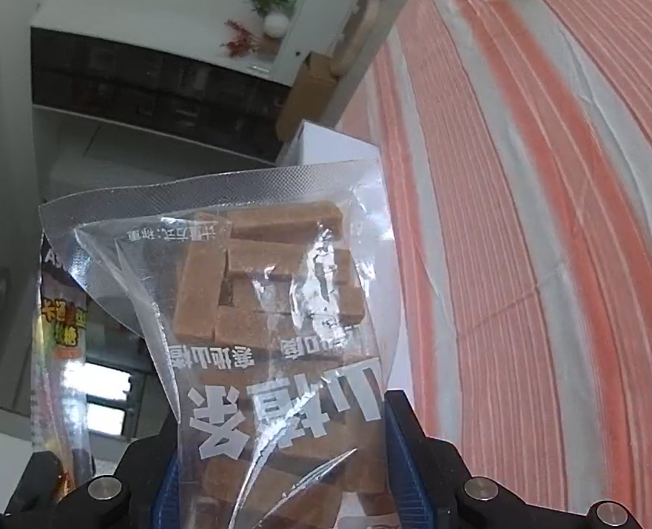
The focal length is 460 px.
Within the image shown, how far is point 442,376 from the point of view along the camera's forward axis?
31.8 cm

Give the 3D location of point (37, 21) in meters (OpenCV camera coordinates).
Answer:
(-2.204, -1.959, 2.680)

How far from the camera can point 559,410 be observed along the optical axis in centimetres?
20.9

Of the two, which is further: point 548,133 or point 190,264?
point 548,133

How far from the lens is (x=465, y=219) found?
1.123 ft

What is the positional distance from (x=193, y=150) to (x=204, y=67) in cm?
131.5

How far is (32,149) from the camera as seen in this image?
3578mm

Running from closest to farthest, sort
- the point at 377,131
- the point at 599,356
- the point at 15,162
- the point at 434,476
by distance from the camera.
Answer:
the point at 434,476 < the point at 599,356 < the point at 377,131 < the point at 15,162

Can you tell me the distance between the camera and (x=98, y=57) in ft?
9.821

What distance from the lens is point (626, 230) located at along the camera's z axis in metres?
0.197

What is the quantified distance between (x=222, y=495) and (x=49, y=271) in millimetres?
171

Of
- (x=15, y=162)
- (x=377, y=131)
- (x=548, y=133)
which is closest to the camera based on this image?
(x=548, y=133)

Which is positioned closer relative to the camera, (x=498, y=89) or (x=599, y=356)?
(x=599, y=356)

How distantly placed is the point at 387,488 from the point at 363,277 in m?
0.055

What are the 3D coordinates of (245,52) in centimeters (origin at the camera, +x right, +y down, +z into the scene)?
(-58.0, -160.3, 314.8)

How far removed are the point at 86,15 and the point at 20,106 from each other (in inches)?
39.38

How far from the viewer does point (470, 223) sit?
1.099ft

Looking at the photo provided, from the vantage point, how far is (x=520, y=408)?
237 mm

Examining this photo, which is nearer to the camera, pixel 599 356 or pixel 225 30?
pixel 599 356

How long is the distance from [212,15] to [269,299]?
3.409 metres

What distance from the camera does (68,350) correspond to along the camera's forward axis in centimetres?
20.5

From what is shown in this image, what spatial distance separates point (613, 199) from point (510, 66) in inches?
6.49

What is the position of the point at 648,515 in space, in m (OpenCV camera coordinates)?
(0.142, 0.104, 0.137)
